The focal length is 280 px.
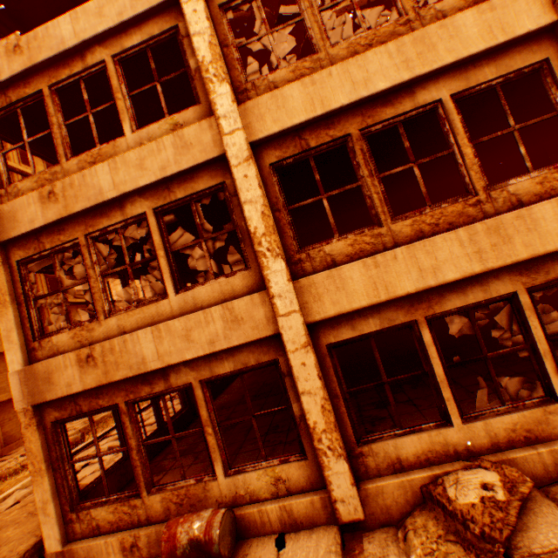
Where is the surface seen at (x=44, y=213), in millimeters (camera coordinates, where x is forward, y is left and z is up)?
(5023, 4231, 1185)

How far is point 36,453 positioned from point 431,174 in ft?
42.2

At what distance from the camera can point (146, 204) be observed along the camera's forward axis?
4.85 m

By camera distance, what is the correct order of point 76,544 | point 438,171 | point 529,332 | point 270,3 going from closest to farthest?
1. point 529,332
2. point 76,544
3. point 438,171
4. point 270,3

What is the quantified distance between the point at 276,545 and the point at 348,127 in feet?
20.2

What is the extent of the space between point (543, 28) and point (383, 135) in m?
2.65

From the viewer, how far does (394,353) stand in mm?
9805

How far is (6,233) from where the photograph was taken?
16.8ft

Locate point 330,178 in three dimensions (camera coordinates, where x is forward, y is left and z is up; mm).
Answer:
(7531, -1377, 2718)

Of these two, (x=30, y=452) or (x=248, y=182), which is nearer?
(x=248, y=182)

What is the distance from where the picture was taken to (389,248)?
4.18m

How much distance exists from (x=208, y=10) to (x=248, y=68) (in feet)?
36.2

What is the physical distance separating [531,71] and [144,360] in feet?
24.0

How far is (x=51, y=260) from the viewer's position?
6105 mm

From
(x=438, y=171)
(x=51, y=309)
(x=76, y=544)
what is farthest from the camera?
(x=51, y=309)

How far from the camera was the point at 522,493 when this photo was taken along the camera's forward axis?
10.5 feet

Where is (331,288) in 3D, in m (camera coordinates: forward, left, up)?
(4.16, -0.79, -0.14)

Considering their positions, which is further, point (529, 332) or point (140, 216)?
point (140, 216)

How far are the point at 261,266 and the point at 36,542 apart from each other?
6360 millimetres

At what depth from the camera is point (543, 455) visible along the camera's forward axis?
11.9 ft

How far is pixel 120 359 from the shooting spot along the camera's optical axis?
4645 mm

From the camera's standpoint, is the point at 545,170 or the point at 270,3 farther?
the point at 270,3

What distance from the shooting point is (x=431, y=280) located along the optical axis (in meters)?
3.95
